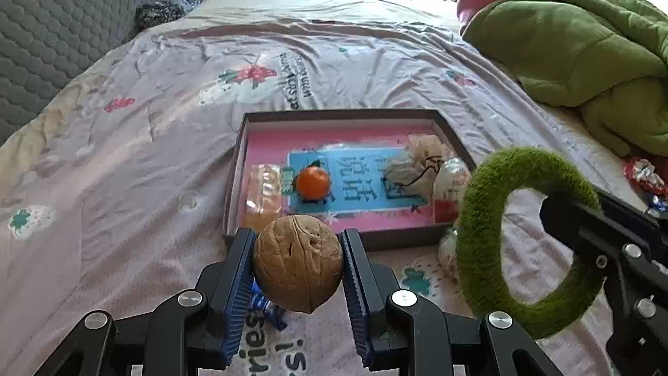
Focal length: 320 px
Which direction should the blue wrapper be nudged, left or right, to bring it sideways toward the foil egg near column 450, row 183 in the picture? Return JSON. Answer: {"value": "right"}
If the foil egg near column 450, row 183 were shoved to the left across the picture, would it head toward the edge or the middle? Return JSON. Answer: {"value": "the middle"}
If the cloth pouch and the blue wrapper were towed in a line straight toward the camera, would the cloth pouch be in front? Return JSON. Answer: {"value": "no"}
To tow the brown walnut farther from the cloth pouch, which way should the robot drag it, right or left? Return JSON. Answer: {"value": "left"}
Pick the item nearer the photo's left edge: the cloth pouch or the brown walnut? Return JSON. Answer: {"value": "the brown walnut"}
